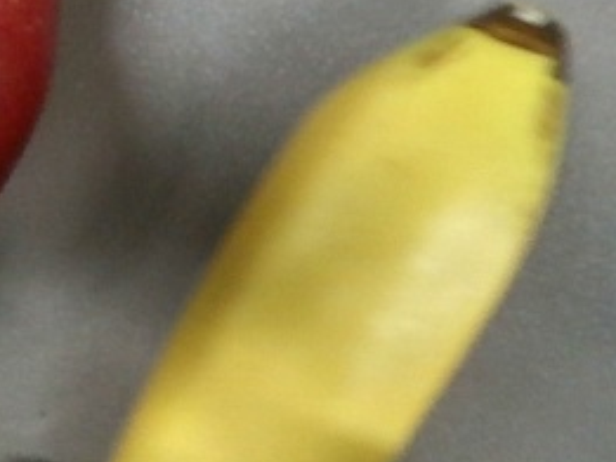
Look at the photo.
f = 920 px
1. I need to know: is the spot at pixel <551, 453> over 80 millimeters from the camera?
yes
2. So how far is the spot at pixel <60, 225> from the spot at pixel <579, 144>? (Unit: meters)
Around 0.087 meters, point to point.
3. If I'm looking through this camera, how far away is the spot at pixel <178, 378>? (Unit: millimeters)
I'd estimate 128 millimeters.
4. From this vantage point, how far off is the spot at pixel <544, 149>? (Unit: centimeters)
It's about 12.3 centimeters away.
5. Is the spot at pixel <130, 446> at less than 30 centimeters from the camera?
yes
